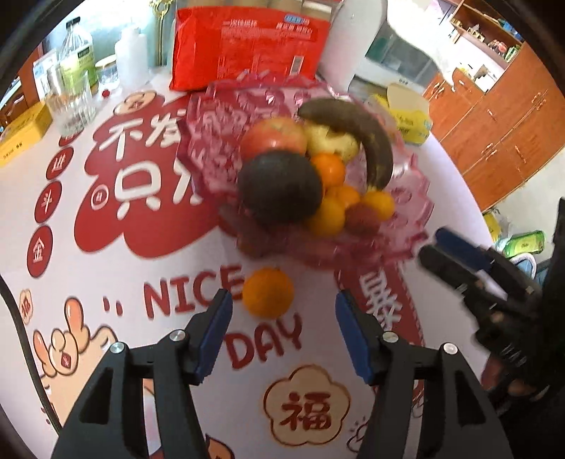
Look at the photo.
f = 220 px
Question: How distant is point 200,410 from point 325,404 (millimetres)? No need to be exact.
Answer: Straight line: 110 mm.

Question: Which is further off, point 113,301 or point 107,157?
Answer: Point 107,157 is farther.

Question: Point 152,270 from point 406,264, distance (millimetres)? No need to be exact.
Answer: Around 283 mm.

